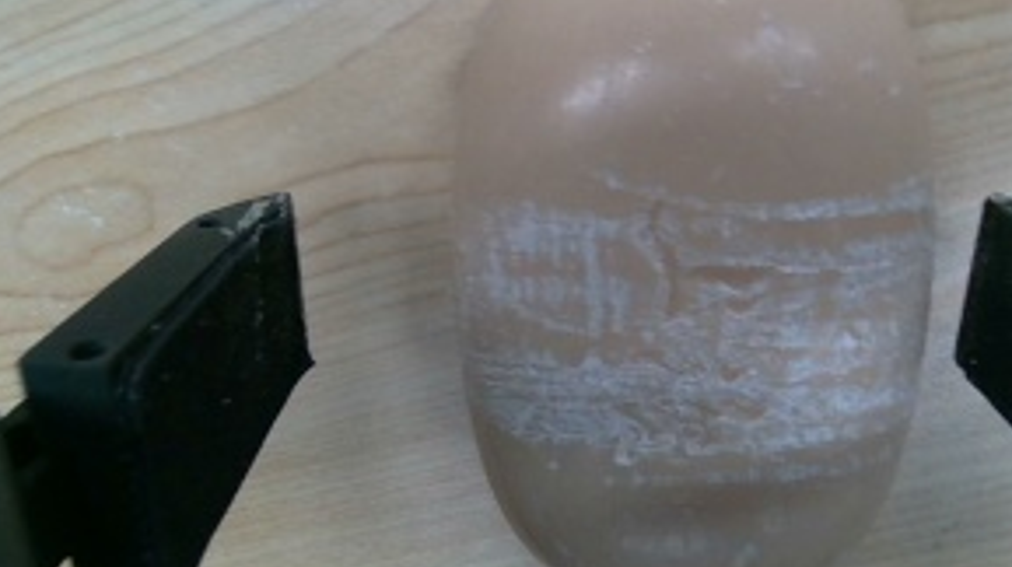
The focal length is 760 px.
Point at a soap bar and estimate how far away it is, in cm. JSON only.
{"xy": [695, 246], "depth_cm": 7.4}
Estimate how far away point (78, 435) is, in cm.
6.2
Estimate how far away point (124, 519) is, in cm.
6.4
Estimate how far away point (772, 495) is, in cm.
9.1
